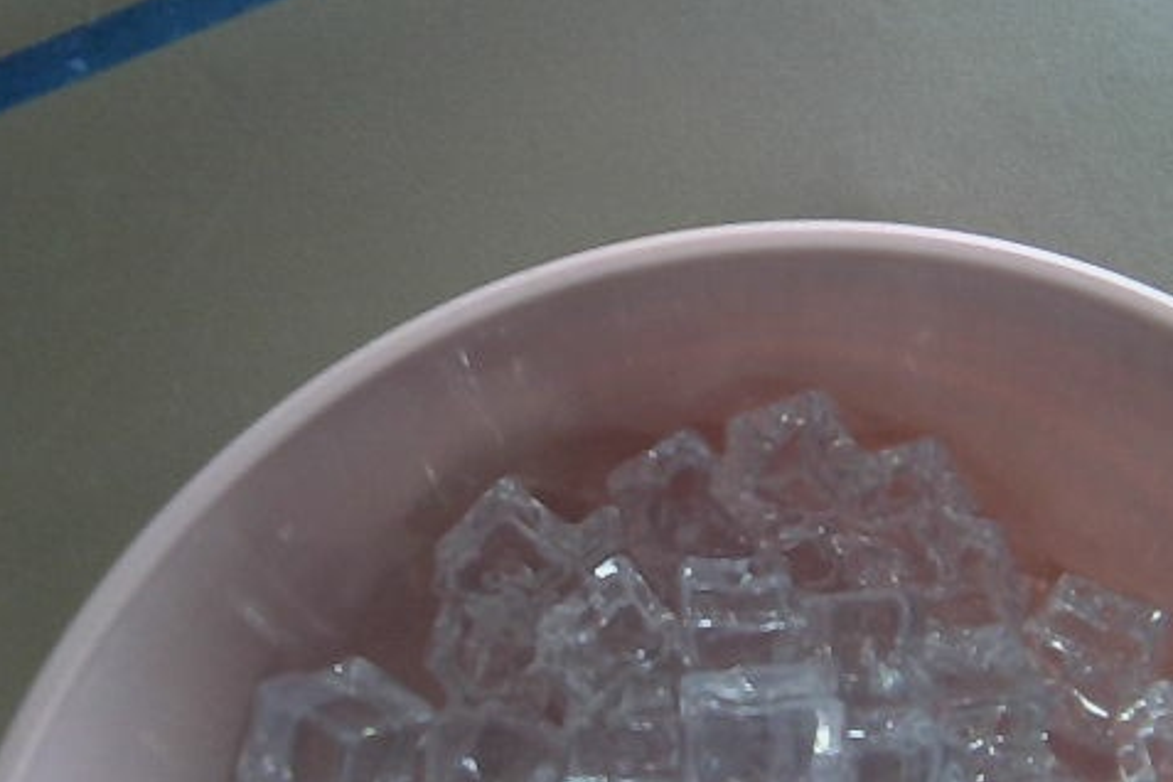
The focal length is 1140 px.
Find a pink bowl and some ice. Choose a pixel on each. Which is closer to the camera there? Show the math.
Pink bowl: at (1152, 453), depth ≈ 15.9 cm
Ice: at (766, 729), depth ≈ 18.0 cm
Compare the depths: 15.9 < 18.0
Closer: pink bowl
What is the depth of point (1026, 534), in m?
0.195
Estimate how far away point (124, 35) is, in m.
0.230
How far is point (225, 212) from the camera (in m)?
0.229
